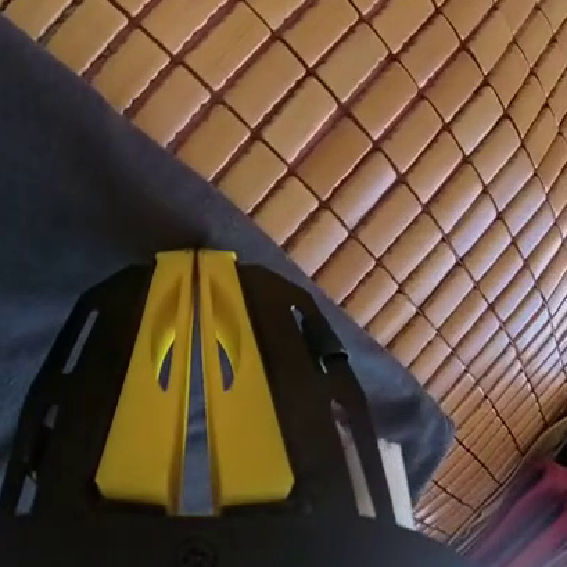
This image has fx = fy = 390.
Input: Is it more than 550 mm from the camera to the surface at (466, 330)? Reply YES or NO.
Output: NO
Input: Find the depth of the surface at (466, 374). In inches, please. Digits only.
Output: 10.0
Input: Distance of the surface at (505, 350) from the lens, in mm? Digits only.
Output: 263
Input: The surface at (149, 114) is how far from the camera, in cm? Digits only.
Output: 13.1
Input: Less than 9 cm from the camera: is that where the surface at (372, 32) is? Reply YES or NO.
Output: NO
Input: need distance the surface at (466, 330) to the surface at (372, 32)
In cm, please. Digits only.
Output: 17.9
